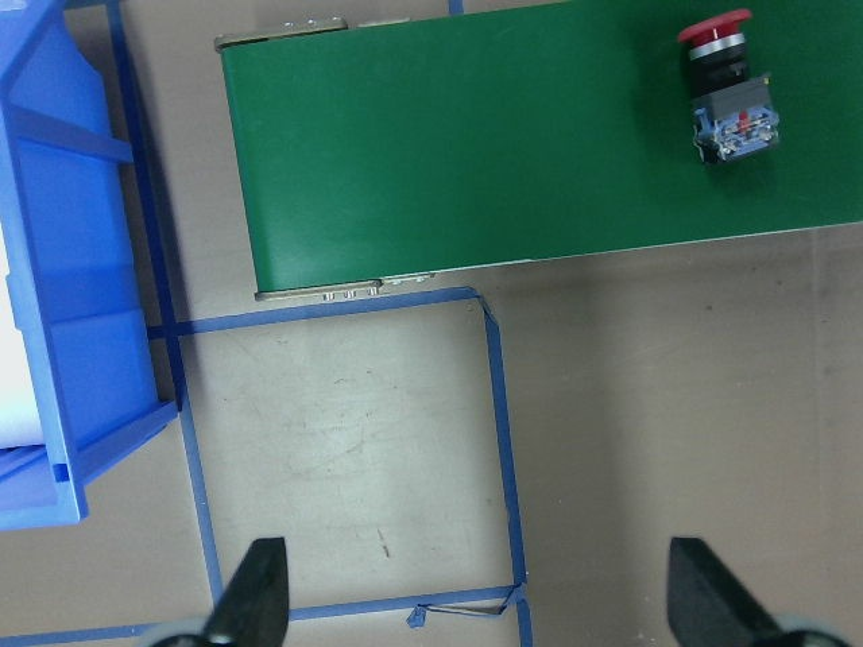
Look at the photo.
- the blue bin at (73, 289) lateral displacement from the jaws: 9.1 in to the left
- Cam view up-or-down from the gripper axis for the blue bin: up
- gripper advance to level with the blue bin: 8.7 in
